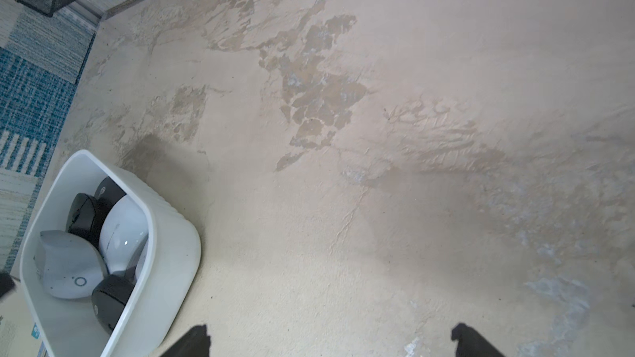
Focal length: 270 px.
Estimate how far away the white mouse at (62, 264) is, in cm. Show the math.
Physical size ~ 8.2 cm
Endpoints: (33, 257), (105, 275)
Apparent size = sqrt((105 - 33)**2 + (275 - 257)**2) = 74 px
Depth = focal length * physical size / apparent size = 270 * 8.2 / 74 = 29.9 cm
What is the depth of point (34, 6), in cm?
48.3
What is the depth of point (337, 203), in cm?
24.4
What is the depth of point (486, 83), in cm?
21.5
